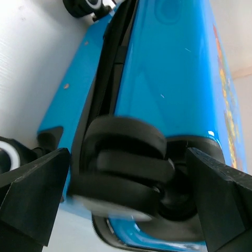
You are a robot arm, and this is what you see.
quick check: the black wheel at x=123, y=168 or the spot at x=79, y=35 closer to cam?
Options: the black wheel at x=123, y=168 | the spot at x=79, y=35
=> the black wheel at x=123, y=168
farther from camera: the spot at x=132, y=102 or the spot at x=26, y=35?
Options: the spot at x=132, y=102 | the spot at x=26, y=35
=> the spot at x=26, y=35
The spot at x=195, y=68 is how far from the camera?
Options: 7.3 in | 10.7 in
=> 7.3 in
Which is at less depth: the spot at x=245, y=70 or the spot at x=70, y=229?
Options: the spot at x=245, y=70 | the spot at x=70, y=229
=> the spot at x=70, y=229
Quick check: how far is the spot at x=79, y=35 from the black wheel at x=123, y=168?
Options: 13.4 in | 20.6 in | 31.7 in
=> 13.4 in
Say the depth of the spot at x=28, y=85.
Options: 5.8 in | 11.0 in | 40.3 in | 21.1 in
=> 11.0 in
